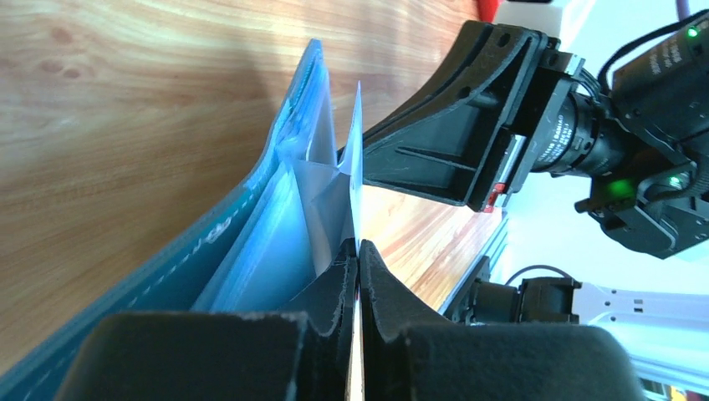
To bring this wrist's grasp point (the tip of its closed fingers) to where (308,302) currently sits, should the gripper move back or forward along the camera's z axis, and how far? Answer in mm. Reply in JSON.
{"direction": "back", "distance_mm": 66}

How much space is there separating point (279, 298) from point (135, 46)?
106mm

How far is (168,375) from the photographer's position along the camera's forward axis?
0.097ft

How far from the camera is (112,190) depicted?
0.420ft

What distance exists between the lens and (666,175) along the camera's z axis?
223 mm

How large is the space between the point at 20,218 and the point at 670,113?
0.293 m

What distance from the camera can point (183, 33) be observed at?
145 millimetres

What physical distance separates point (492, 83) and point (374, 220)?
13.9 centimetres

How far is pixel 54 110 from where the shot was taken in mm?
112

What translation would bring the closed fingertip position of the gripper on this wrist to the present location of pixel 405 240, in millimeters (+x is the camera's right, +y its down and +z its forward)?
(44, 17, 198)

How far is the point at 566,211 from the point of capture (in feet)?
2.335

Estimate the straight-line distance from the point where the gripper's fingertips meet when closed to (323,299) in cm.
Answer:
6.5

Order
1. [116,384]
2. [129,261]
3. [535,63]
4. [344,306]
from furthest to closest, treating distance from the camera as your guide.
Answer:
[535,63]
[129,261]
[344,306]
[116,384]

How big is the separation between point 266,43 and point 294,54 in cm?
2.1

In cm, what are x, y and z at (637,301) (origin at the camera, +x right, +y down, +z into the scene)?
(31.5, 11.1, 40.7)

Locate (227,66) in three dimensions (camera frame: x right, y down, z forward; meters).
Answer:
(-0.061, -0.063, 0.164)

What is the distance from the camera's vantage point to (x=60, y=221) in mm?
116

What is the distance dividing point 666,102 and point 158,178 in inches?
10.13

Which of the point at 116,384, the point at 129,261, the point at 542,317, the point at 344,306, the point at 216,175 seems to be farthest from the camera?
the point at 542,317

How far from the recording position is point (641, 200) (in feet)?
0.772

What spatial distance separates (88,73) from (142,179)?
3.9 cm

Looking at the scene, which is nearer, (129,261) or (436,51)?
(129,261)

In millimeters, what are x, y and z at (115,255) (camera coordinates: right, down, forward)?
(-89, 19, 130)

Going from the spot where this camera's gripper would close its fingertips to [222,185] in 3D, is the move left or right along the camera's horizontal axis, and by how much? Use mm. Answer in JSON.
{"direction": "left", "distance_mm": 63}

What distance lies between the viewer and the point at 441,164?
8.37 inches

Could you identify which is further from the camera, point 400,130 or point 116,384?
point 400,130

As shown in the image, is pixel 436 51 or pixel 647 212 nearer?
pixel 647 212
